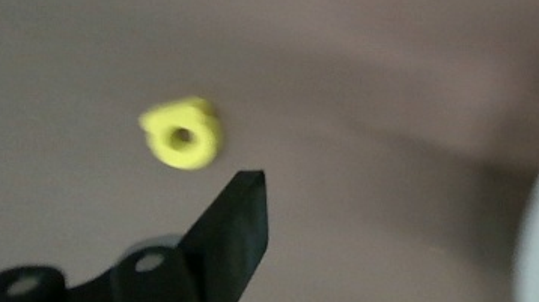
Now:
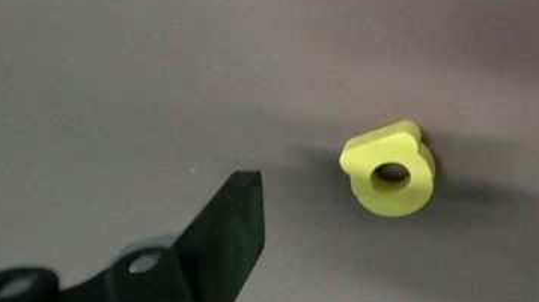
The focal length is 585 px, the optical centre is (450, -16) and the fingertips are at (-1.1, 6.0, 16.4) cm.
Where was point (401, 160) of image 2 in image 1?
[190, 127]
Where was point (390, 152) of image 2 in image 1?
[180, 120]
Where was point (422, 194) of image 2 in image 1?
[208, 155]
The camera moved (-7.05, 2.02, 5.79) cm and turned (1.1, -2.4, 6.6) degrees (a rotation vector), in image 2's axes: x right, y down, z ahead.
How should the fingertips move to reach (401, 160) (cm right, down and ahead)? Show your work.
Match in image 1: (190, 127)
Lens distortion: small
With the camera's turn undone = (190, 127) rotated by (-1.1, 2.4, -6.6) degrees = (236, 164)
Disparity in x = 236 - 401 = -165 px
Pixels from centre = 236 - 450 = -214 px
Depth = (focal length * move right - pixels from centre * move ahead) / disparity = (585 * (-7.05) - (-214) * 5.79) / (-165) = (-4124.25 - (-1239.06)) / (-165) = -2885.19 / (-165) = 17.5 cm
Right of the camera = (x - centre x) * depth / focal length = (401 - 450) * 17.5 / 585 = -1.5 cm
Down from the camera = (y - centre y) * depth / focal length = (160 - (-16)) * 17.5 / 585 = 5.3 cm
From the fingertips = (right, down, depth) - fingertips = (-1.5, 5.3, 17.5) - (-1.1, 6.0, 16.4) = (-0.4, -0.7, 1.1) cm
Would the fingertips close on that exact spot? maybe
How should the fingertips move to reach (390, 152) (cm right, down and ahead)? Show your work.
Match in image 1: (180, 120)
Lens distortion: small
With the camera's turn undone = (180, 120) rotated by (-1.1, 2.4, -6.6) degrees = (226, 158)
Disparity in x = 226 - 390 = -164 px
Pixels from centre = 226 - 450 = -224 px
Depth = (focal length * move right - pixels from centre * move ahead) / disparity = (585 * (-7.05) - (-224) * 5.79) / (-164) = (-4124.25 - (-1296.96)) / (-164) = -2827.29 / (-164) = 17.2 cm
Right of the camera = (x - centre x) * depth / focal length = (390 - 450) * 17.2 / 585 = -1.8 cm
Down from the camera = (y - centre y) * depth / focal length = (152 - (-16)) * 17.2 / 585 = 4.9 cm
From the fingertips = (right, down, depth) - fingertips = (-1.8, 4.9, 17.2) - (-1.1, 6.0, 16.4) = (-0.7, -1.1, 0.8) cm
Would the fingertips close on that exact spot? maybe
